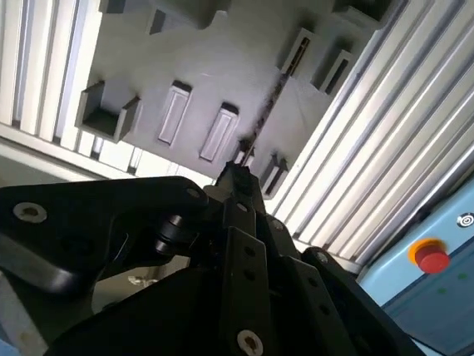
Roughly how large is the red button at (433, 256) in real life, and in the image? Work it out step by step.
Physical span ≈ 2.9 cm
Opposite edges: (421, 269), (442, 248)
Span in pixels = √((442 - 421)² + (269 - 248)²) = 30 px
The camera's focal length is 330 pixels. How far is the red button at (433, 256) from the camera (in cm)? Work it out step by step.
Distance from the camera = focal length × physical span / span in pixels = 330 × 2.9 / 30 = 31.9 cm
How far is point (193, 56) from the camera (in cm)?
27.9
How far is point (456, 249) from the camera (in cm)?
34.8
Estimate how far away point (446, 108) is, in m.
0.302
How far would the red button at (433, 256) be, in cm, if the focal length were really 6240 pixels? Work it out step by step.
Distance from the camera = focal length × physical span / span in pixels = 6240 × 2.9 / 30 = 603.2 cm
